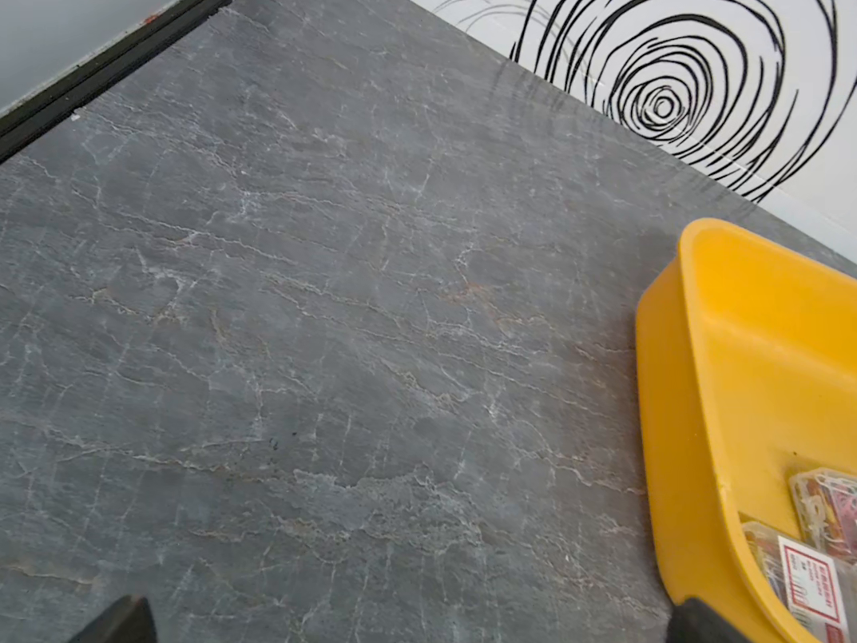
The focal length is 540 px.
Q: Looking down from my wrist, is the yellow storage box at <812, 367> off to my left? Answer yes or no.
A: No
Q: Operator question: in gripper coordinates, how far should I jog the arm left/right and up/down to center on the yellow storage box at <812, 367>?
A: Right: 30.7 cm; down: 13.2 cm
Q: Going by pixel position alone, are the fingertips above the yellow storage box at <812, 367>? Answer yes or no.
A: No
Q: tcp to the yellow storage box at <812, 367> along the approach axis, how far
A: 28.5 cm
